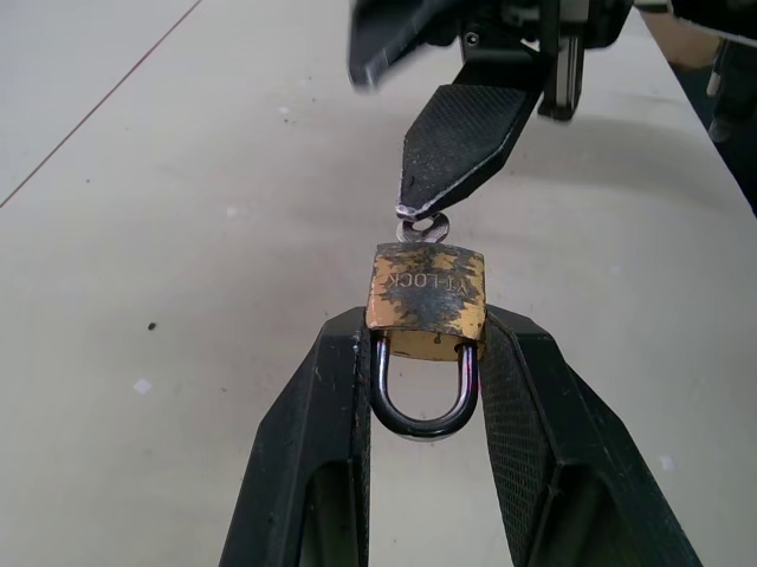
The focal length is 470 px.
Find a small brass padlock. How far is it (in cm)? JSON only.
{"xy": [427, 300], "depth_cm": 8.9}
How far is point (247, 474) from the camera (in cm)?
6.2
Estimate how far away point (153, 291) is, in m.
0.185
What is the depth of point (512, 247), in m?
0.222
